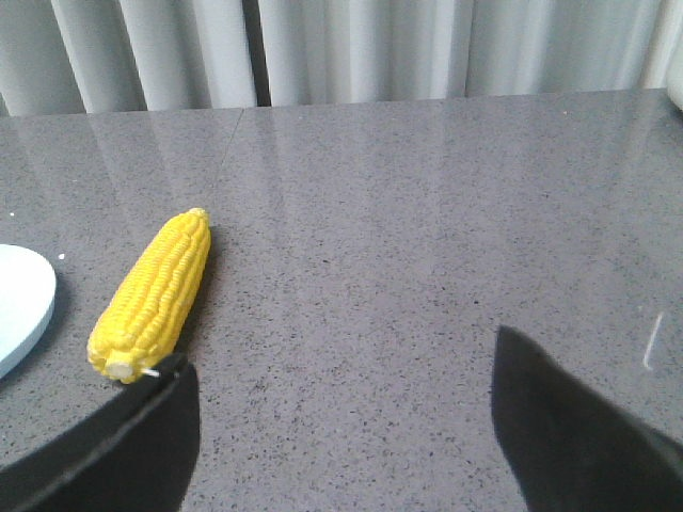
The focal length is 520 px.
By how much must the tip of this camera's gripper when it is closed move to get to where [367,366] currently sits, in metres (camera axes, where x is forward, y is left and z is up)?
(0.227, -0.016, -0.048)

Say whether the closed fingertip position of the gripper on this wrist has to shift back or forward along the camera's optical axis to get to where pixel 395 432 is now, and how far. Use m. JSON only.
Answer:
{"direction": "forward", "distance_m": 0.186}

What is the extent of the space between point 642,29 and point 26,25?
0.80 meters

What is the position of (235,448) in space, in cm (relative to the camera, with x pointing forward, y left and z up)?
(29.9, 5.8, -11.6)

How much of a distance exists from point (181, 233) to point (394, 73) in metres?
0.44

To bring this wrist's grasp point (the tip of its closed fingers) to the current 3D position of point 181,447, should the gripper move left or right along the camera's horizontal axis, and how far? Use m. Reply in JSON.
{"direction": "left", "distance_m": 0.034}

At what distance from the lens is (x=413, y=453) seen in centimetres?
29.2

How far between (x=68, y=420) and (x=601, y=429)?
0.32 m

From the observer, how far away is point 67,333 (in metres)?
0.38

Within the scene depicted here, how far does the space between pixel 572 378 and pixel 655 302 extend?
1.120 ft

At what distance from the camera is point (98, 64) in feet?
2.33

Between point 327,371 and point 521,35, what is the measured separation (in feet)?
1.82

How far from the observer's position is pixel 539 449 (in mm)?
95

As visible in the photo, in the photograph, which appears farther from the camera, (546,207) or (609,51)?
(609,51)

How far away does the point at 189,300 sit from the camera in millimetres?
373

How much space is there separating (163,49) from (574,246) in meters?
0.57

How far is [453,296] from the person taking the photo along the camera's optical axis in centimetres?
39.6

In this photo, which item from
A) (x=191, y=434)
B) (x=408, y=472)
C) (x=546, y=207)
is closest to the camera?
(x=191, y=434)

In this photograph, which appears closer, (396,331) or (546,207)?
(396,331)

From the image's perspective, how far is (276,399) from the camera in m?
0.33

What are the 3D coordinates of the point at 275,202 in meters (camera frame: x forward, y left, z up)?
(0.521, 0.062, 0.041)

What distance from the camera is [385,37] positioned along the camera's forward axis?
69.1cm

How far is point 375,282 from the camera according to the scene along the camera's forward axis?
1.355ft

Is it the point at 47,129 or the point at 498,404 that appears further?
the point at 47,129

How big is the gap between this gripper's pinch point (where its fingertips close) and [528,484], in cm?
3.9

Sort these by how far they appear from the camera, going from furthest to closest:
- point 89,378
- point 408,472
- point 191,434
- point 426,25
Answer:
point 426,25 > point 89,378 > point 408,472 > point 191,434

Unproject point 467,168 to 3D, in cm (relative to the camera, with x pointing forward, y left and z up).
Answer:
(55.9, -13.8, 8.0)
